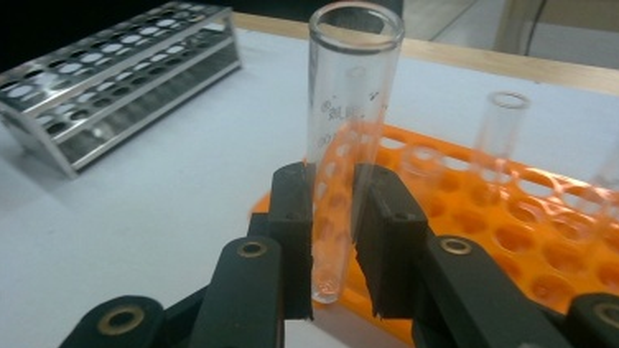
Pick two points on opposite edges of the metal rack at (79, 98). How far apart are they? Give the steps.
Physical size ~ 24.5 cm
Edge pixels: (15, 134), (234, 40)
Apparent size = sqrt((234 - 15)**2 + (134 - 40)**2) = 238 px
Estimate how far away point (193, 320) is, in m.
0.068
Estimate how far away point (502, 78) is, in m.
0.379
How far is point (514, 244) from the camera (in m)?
0.178
